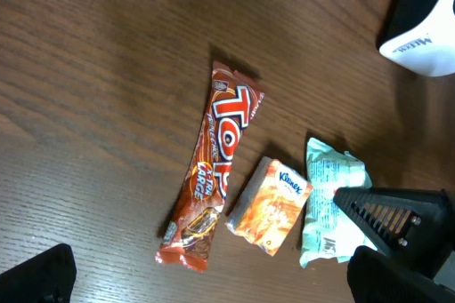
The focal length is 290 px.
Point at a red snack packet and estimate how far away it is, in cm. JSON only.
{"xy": [236, 97], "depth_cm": 22.6}
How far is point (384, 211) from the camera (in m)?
0.245
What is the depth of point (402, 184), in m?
0.332
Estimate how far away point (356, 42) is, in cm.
28.7
